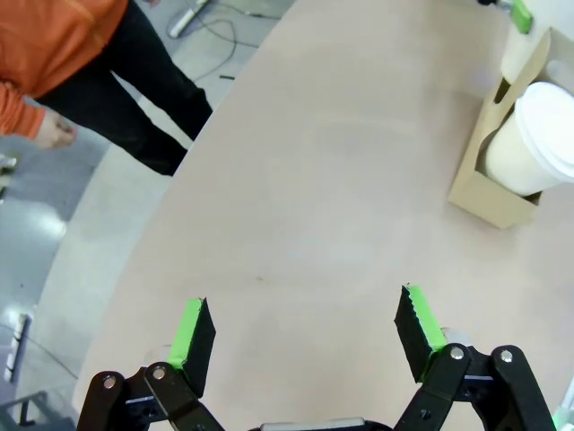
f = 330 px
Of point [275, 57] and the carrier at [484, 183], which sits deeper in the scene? point [275, 57]
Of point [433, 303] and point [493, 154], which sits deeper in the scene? point [433, 303]
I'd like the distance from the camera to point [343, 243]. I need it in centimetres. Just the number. 36.8
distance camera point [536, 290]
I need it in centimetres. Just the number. 30.8
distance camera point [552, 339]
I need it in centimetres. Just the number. 28.6
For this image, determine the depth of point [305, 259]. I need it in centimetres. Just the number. 37.0
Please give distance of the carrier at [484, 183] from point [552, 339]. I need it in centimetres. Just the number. 22.7
